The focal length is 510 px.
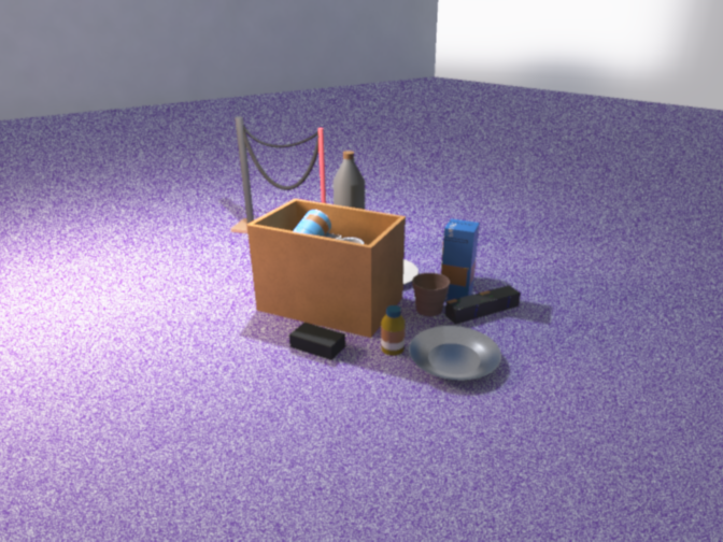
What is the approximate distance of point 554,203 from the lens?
6.425 feet

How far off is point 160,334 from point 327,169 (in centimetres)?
138.8

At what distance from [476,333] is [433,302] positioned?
0.134 metres

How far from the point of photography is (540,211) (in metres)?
1.881

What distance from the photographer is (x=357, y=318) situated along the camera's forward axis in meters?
1.134

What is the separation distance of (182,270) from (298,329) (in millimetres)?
507

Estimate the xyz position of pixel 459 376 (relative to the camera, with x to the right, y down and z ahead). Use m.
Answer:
(0.194, 0.209, 0.994)

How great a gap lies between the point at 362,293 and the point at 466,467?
429 mm

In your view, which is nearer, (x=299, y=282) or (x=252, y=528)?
(x=252, y=528)

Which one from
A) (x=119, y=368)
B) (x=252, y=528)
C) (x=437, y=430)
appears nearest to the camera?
(x=252, y=528)

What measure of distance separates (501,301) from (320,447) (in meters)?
0.589

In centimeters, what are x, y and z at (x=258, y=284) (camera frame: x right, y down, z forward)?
(-23.7, 3.1, 121.6)

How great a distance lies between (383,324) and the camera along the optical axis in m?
1.060

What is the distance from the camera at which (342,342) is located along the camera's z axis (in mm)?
1094

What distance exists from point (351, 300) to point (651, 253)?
1.028m

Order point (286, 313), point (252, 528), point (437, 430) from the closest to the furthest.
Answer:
point (252, 528) < point (437, 430) < point (286, 313)

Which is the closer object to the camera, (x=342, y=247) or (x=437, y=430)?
(x=437, y=430)

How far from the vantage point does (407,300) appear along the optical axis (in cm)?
128.9

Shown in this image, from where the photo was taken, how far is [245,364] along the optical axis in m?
1.066

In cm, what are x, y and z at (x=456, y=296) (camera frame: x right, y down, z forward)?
(23.7, 6.3, 125.8)

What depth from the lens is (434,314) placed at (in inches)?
47.87

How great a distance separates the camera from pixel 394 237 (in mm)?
1159

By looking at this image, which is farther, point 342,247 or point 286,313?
point 286,313
